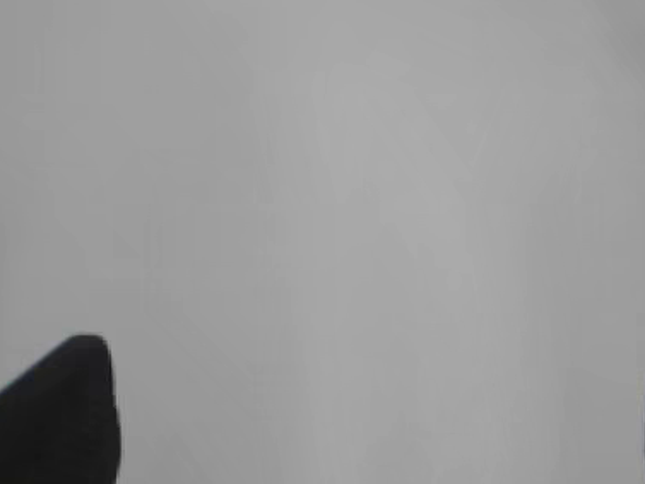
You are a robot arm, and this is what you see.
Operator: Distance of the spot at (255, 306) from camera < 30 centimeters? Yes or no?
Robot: No
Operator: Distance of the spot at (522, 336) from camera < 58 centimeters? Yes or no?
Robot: Yes
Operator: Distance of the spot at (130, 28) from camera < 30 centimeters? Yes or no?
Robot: No
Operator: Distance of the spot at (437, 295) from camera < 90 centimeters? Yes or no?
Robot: Yes
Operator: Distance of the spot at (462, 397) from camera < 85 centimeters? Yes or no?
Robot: Yes
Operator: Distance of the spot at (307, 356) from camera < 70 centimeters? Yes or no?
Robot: Yes
